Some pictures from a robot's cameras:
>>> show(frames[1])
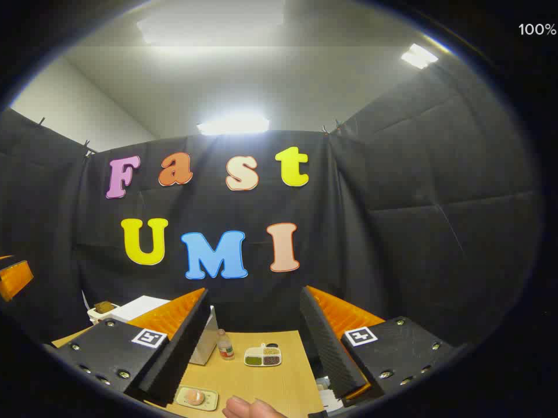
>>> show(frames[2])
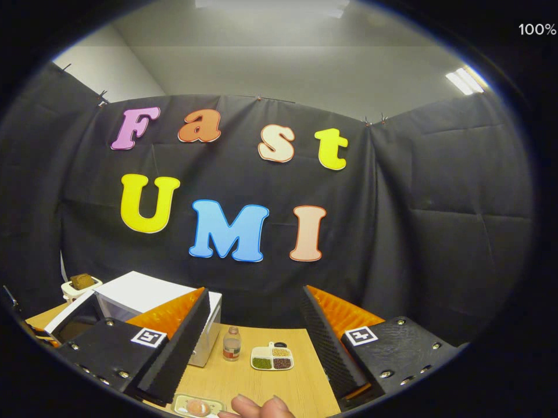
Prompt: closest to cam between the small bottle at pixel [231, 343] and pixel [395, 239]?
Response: small bottle at pixel [231, 343]

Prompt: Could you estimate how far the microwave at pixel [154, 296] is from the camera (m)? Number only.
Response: 0.439

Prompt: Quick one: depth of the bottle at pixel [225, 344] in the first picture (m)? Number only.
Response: 0.512

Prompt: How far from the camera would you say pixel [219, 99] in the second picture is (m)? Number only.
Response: 0.805

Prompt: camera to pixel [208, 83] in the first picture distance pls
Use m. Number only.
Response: 1.570

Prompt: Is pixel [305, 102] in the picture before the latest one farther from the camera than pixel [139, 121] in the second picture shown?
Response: Yes.

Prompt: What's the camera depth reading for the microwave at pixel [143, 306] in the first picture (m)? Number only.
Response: 0.547

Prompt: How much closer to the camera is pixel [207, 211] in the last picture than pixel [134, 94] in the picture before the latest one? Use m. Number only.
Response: 0.542

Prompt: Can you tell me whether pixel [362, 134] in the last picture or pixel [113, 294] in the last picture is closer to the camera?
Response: pixel [113, 294] in the last picture

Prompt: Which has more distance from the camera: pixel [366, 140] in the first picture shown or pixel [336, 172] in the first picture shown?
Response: pixel [336, 172] in the first picture shown

